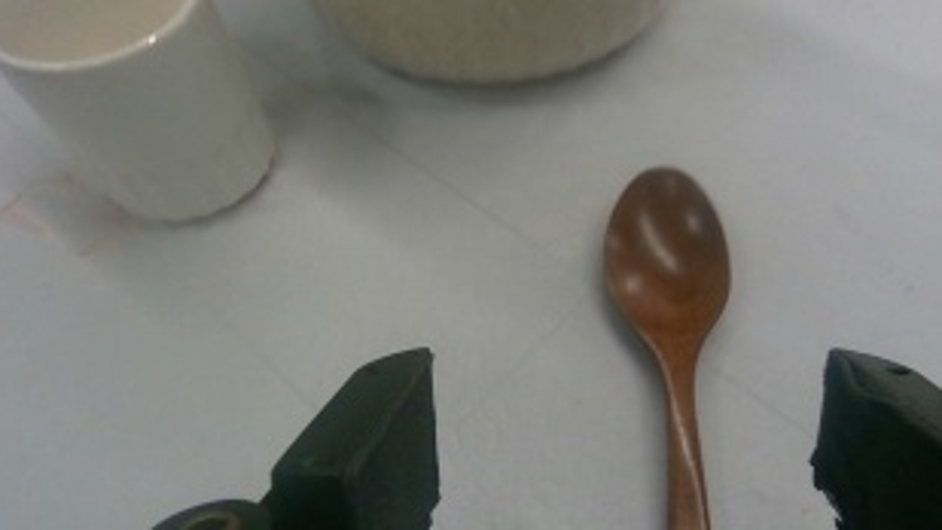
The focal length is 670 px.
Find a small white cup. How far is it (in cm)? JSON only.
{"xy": [135, 98], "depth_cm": 19.3}
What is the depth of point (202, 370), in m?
0.212
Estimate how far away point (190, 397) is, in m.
0.207
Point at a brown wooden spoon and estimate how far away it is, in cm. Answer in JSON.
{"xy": [678, 394], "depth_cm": 20.2}
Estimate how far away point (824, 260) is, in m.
0.235
